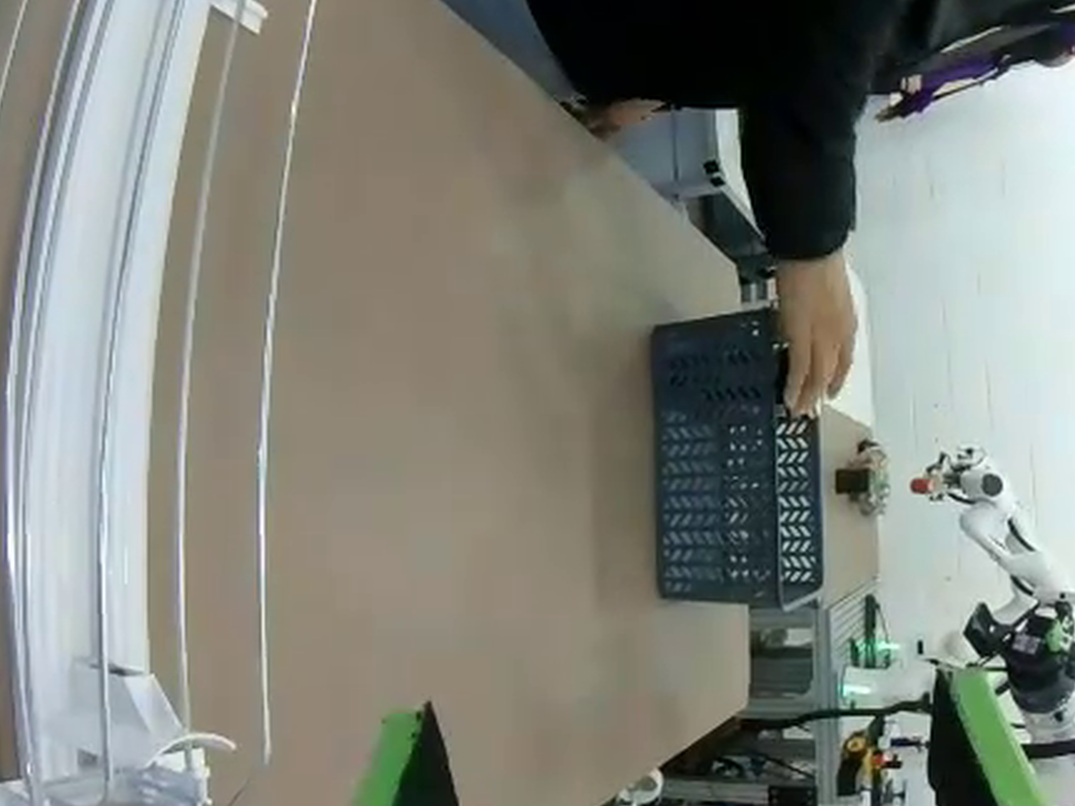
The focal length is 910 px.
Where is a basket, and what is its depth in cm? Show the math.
Pixel: (737, 462)
Endpoints: (734, 316), (741, 602)
Span in pixels = √((741 − 734)² + (602 − 316)²) = 286 px
Physical span ≈ 27.3 cm
Distance from the camera = focal length × physical span / span in pixels = 910 × 27.3 / 286 = 86.9 cm
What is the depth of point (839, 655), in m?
2.671
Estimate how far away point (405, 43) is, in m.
0.527
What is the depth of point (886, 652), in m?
3.184
